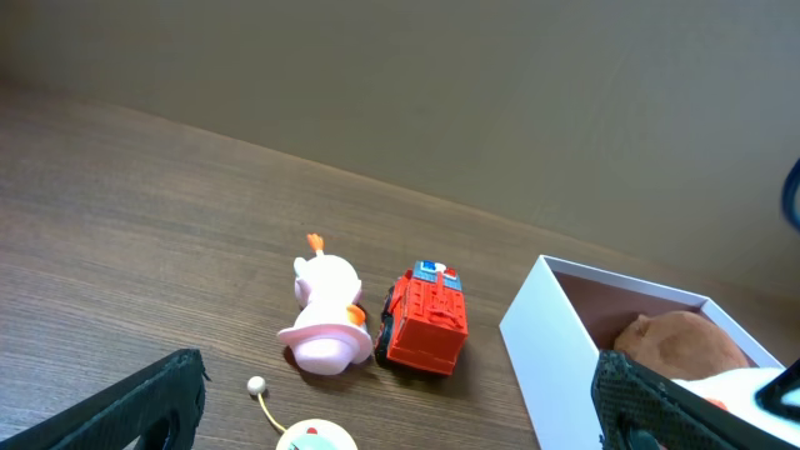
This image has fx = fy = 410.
Q1. Is the brown plush toy still farther away than 370 millimetres along the line the tool tip is pointing? Return a boolean.
A1. false

Q2. distance left right from fingers to the brown plush toy? No need to be exact.
A2. Just about 237 millimetres right.

